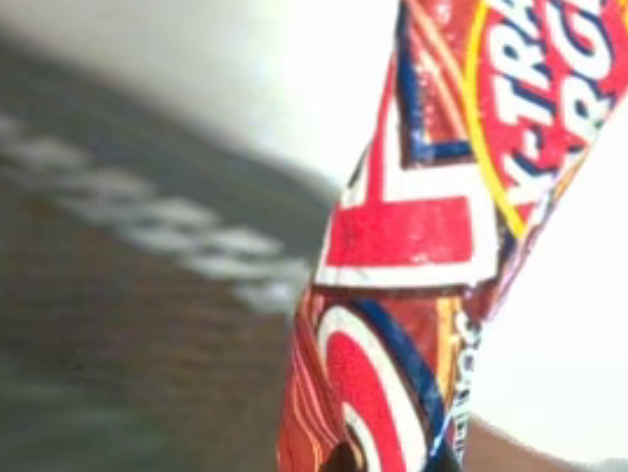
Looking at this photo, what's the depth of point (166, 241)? 57.3 cm.
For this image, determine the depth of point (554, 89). 8.4 cm.
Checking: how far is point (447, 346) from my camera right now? 7.8 cm.
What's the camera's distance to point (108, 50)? 57.8 cm.
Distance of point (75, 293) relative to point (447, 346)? 50.0 cm.
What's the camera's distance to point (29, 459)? 48.6 cm.
